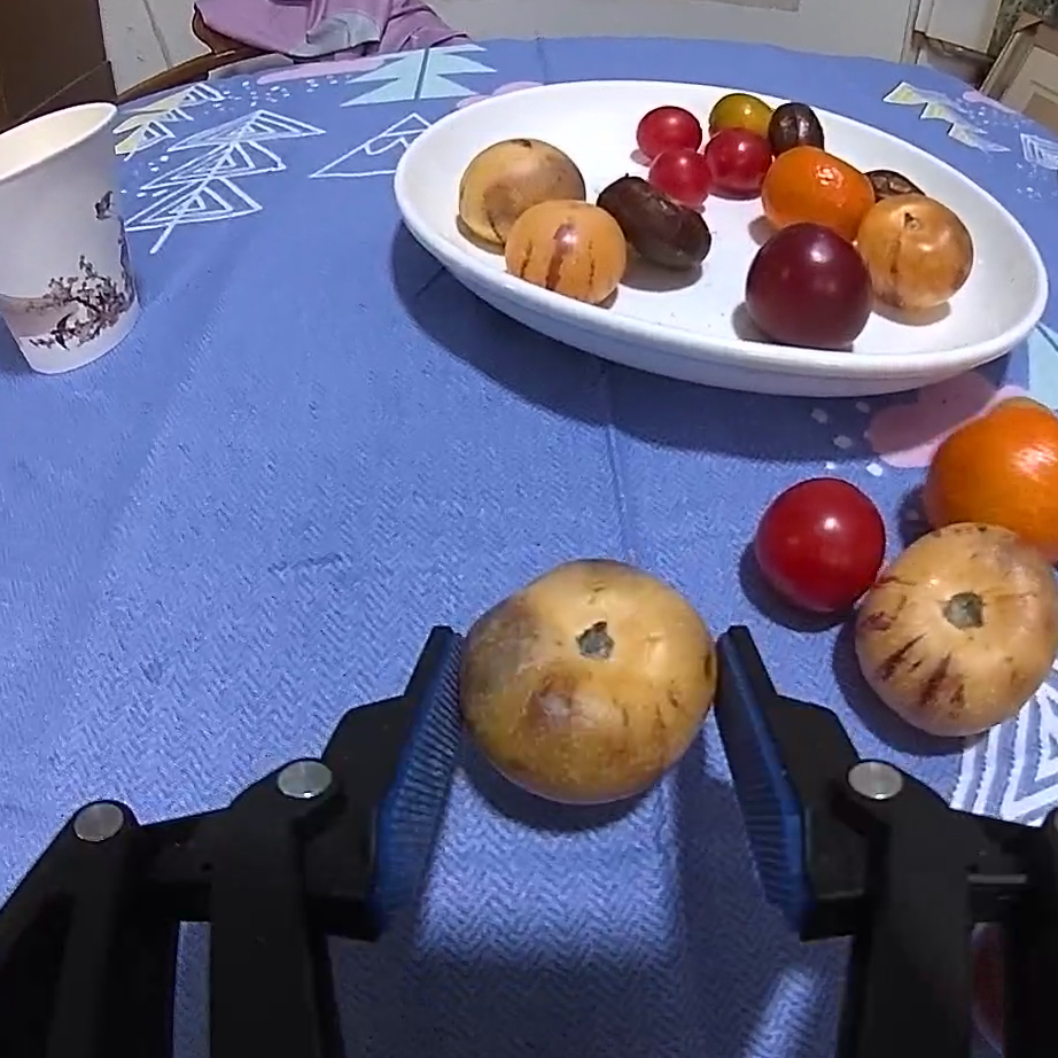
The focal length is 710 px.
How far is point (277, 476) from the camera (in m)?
0.177
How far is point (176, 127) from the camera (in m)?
0.375
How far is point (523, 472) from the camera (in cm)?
18.4
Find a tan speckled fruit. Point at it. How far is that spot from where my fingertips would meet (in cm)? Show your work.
Where the fingertips would meet: at (585, 657), depth ≈ 13.1 cm
Tan speckled fruit: at (588, 682), depth ≈ 10.1 cm
Forward = object depth - fingertip depth = 10.1 - 13.1 = -3.0 cm
Right of the fingertips ≈ 0.0 cm
Down from the fingertips ≈ -0.4 cm
Distance = √(forward² + right² + down²) = √((-3.0)² + 0.0² + (-0.4)²) = 3.0 cm
